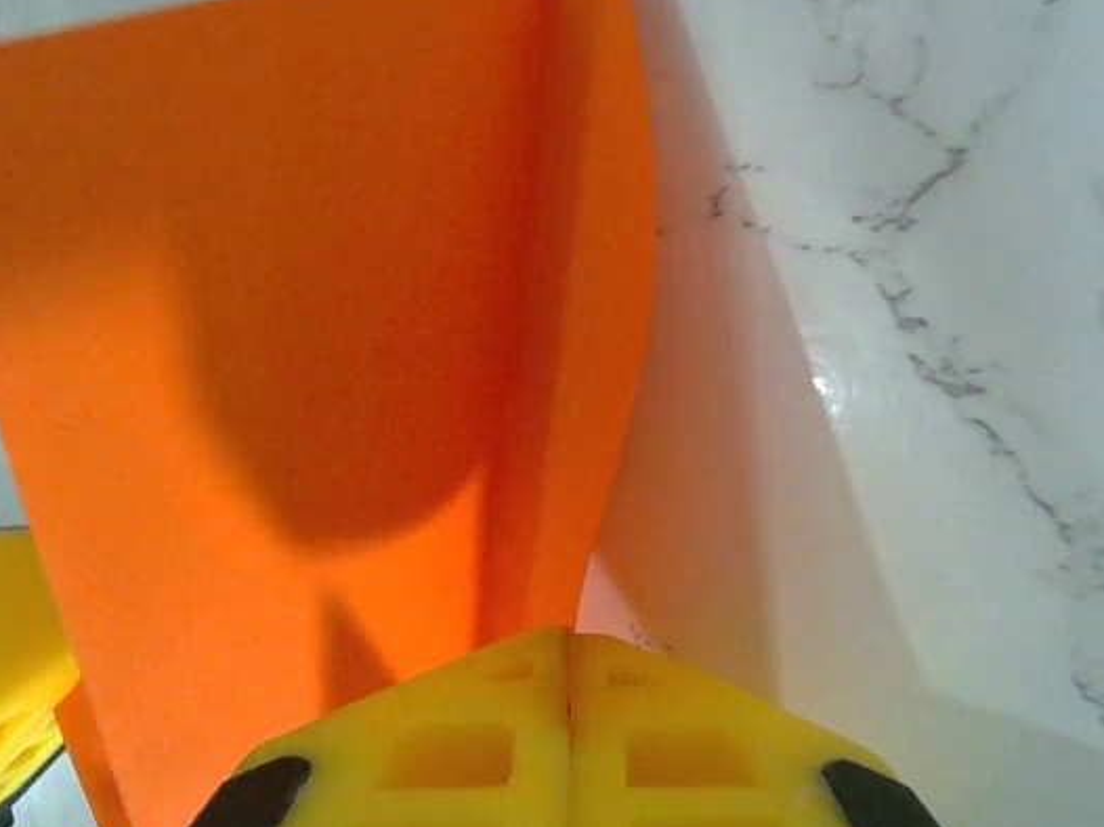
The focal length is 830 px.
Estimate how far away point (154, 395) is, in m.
0.09
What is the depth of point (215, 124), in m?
0.09
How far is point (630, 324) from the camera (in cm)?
9.7
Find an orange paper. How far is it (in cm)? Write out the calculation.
Pixel: (299, 255)
Edges: (11, 461), (646, 311)
Apparent size = √((646 − 11)² + (461 − 311)²) = 652 px
Physical size ≈ 6.8 cm
Depth = focal length × physical size / apparent size = 830 × 6.8 / 652 = 8.7 cm
